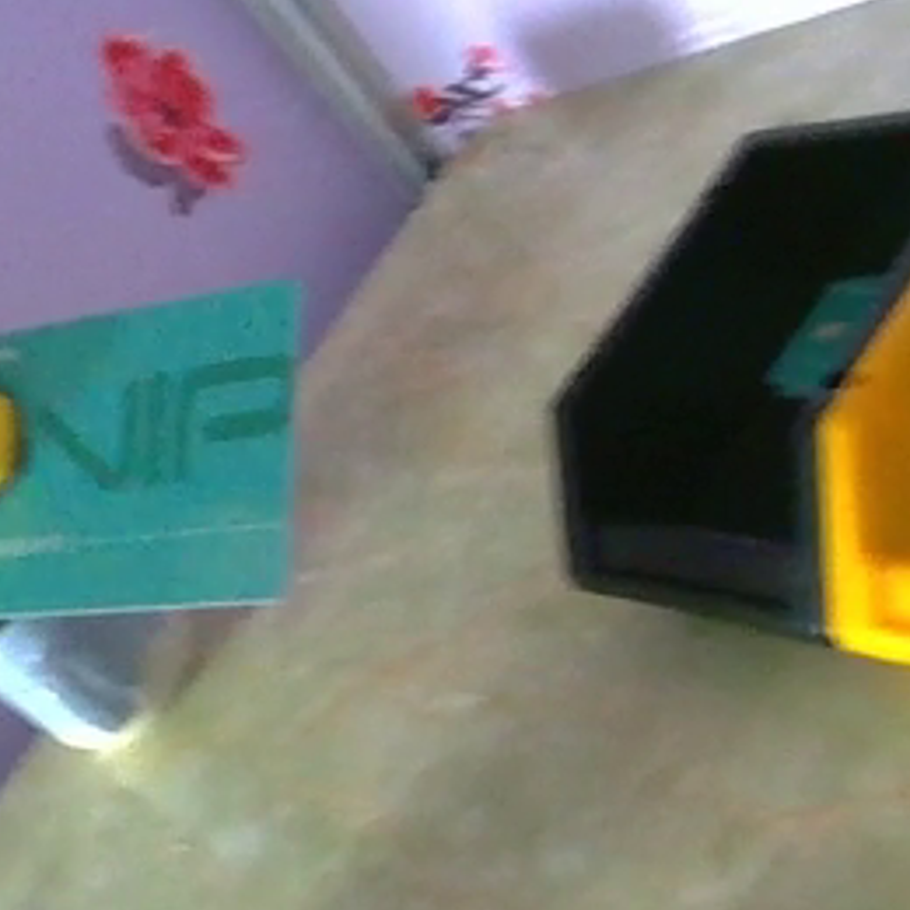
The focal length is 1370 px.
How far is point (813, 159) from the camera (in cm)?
49.4
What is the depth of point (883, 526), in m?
0.391
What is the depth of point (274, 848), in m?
0.550
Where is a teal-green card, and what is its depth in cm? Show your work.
Position in the image: (148, 498)
Edges: (96, 319), (114, 609)
Apparent span = √((114 - 96)² + (609 - 319)²) = 291 px
Actual span ≈ 5.3 cm
Distance from the camera = focal length × actual span / apparent span = 1370 × 5.3 / 291 = 25.0 cm
